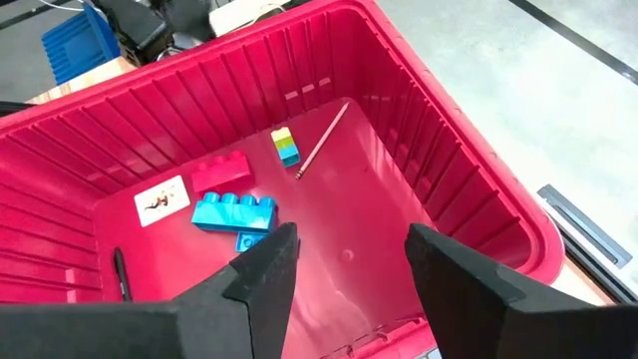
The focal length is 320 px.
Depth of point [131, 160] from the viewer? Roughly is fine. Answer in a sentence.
It's 470 millimetres away.
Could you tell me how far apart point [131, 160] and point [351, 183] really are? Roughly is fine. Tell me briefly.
approx 324 millimetres
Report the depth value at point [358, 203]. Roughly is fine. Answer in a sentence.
The depth is 461 millimetres.
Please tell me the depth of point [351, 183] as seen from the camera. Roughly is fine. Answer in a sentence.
Its depth is about 475 millimetres.
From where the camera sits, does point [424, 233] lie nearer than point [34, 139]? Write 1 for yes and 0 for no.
1
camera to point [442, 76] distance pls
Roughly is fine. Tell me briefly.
Around 1643 millimetres.
